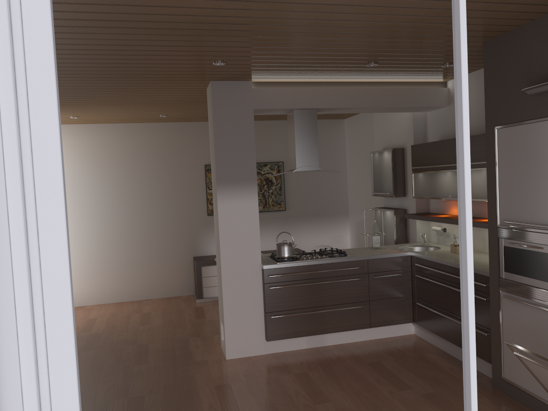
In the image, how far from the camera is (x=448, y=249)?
503 centimetres

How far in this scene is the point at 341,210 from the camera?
8.00 m

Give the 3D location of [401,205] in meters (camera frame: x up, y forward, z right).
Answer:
(0.00, 5.95, 1.60)

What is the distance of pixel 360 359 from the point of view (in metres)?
4.48

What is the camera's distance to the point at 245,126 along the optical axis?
15.1 feet

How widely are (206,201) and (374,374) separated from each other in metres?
4.15

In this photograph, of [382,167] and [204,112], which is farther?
[204,112]

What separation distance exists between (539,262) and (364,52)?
6.59ft

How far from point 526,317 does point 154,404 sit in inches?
114

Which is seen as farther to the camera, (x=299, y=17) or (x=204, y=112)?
(x=204, y=112)

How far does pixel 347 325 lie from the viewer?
191 inches

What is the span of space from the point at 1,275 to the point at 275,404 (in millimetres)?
3042

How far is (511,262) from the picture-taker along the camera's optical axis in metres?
3.50

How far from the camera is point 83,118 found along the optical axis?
6.41m

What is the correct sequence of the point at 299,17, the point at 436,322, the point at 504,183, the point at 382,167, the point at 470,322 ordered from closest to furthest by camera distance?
1. the point at 470,322
2. the point at 299,17
3. the point at 504,183
4. the point at 436,322
5. the point at 382,167

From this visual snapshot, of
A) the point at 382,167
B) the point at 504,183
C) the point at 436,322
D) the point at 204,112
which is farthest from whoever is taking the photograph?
the point at 204,112

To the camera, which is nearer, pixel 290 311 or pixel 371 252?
pixel 290 311

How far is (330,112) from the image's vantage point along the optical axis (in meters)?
5.10

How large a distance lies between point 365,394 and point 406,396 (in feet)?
1.02

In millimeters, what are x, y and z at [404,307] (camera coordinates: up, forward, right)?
(-1079, 4996, 1377)

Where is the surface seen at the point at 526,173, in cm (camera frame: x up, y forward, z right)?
(22, 331, 176)

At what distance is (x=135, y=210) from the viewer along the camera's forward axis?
7.22 meters

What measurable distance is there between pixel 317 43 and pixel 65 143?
16.0 feet
